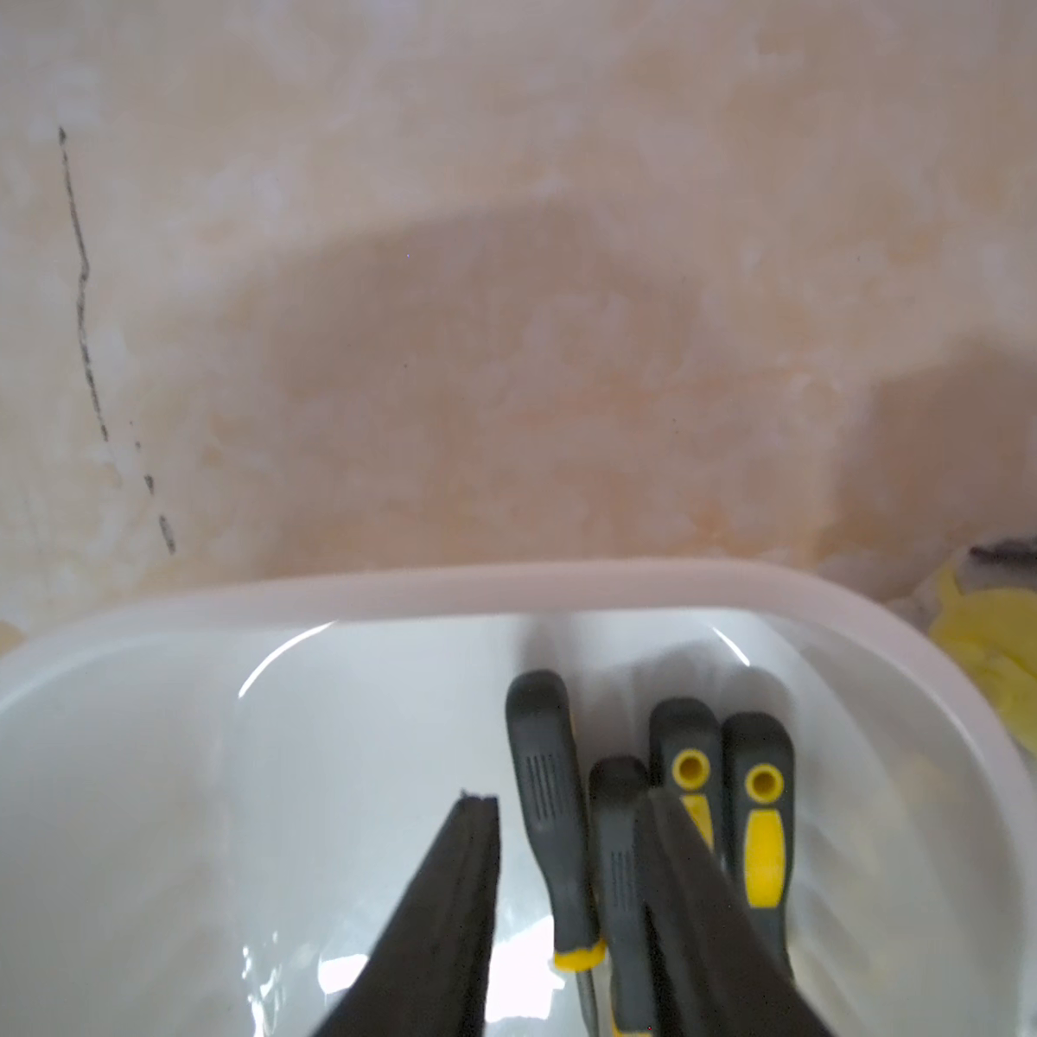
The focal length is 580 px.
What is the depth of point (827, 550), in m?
0.143
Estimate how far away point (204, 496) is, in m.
0.138
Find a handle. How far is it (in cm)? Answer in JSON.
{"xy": [540, 715], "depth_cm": 12.5}
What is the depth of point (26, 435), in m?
0.136
